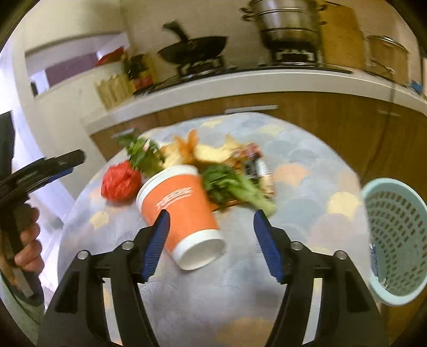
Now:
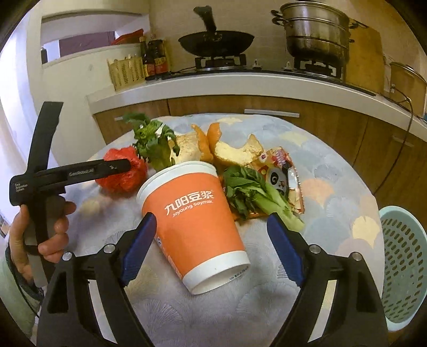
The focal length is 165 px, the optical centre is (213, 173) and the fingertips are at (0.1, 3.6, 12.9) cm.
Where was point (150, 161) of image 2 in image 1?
[142, 171]
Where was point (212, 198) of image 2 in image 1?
[192, 192]
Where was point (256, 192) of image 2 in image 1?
[228, 183]
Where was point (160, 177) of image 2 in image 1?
[151, 182]
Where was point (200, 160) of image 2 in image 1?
[182, 164]
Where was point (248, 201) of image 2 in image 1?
[224, 191]
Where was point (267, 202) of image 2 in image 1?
[239, 191]
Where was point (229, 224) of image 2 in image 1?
[206, 211]
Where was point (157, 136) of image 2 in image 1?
[144, 151]
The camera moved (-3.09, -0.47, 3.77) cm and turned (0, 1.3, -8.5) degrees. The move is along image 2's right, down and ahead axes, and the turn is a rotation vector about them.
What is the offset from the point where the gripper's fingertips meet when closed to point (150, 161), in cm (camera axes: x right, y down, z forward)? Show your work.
In image 1: (142, 171)
Lens distortion: too large to triangulate
Depth by eye: about 17.5 cm
Right of the camera: about -7.1 cm
Down from the camera: about -1.4 cm
From the fingertips = (right, down, depth) - fingertips = (-7.1, -1.4, 17.5) - (0.1, 3.6, 12.9) = (-7.2, -5.0, 4.6) cm
Between the fingers? no
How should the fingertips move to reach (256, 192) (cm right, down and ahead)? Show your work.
In image 1: (228, 183)
Lens distortion: small
Corrected for the turn = (228, 183) rotated by (0, -1.3, 8.5) degrees = (223, 185)
Disparity in x = 223 - 256 = -33 px
Pixels from centre = 223 - 213 = 10 px
Depth = (focal length * move right - pixels from centre * move ahead) / disparity = (165 * (-3.09) - 10 * 3.77) / (-33) = (-509.85 - 37.7) / (-33) = -547.55 / (-33) = 16.6 cm
Right of the camera: about 4.5 cm
Down from the camera: about 1.9 cm
From the fingertips = (right, down, depth) - fingertips = (4.5, 1.9, 16.6) - (0.1, 3.6, 12.9) = (4.4, -1.7, 3.7) cm
Between the fingers? no
